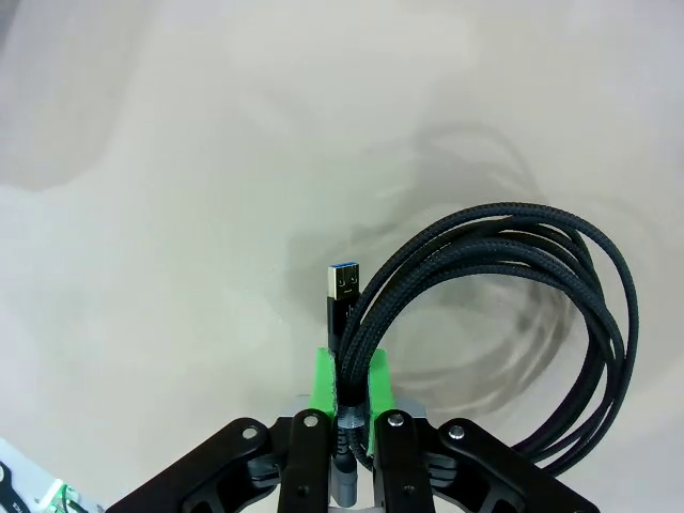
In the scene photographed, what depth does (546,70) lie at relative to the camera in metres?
0.134

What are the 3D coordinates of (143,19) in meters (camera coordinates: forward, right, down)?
(0.138, -0.095, -0.116)

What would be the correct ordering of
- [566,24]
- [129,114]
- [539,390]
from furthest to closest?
[539,390] > [129,114] > [566,24]

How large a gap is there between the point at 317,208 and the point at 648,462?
306 mm

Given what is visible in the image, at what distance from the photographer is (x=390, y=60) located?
0.460 feet

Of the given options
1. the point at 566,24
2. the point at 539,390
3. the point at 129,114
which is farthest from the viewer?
the point at 539,390

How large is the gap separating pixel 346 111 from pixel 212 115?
0.191 ft

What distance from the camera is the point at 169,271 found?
177 mm

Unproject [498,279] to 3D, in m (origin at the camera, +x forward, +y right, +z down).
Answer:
(0.166, 0.070, 0.006)

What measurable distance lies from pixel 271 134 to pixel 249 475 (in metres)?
0.127

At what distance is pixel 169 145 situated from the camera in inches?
6.20

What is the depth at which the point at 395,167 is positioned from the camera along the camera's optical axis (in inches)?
6.08

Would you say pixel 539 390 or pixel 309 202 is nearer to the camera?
pixel 309 202

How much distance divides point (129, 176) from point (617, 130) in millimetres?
231

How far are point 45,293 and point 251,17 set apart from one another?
0.199m

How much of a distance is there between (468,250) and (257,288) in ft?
0.323

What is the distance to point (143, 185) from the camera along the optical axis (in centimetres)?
16.4

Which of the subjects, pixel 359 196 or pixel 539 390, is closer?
pixel 359 196

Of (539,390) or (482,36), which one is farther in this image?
(539,390)

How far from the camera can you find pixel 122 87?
0.489ft

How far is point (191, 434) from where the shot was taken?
0.213m

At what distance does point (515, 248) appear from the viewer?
0.121 m

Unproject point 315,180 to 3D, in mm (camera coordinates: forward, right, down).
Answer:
(158, -12, -36)
